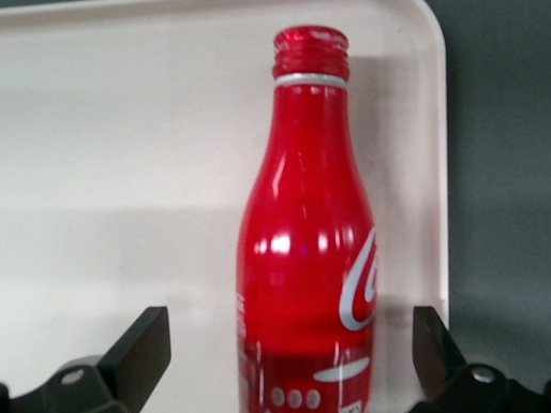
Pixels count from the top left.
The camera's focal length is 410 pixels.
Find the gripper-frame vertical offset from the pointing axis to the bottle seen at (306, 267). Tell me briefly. A correction of 22 mm up.
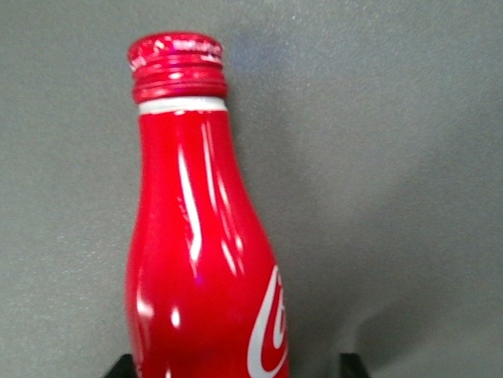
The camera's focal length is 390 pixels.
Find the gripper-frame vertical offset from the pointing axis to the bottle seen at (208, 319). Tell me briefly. A correction of 36 mm up.
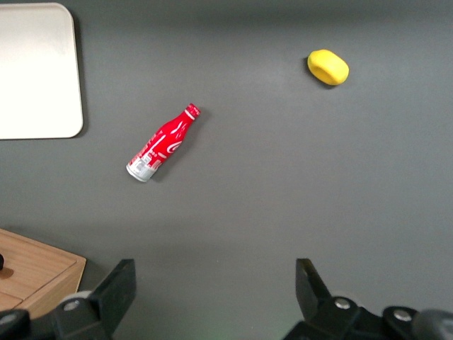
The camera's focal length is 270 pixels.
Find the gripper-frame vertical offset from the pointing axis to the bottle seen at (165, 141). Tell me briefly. A correction of 61 mm up.
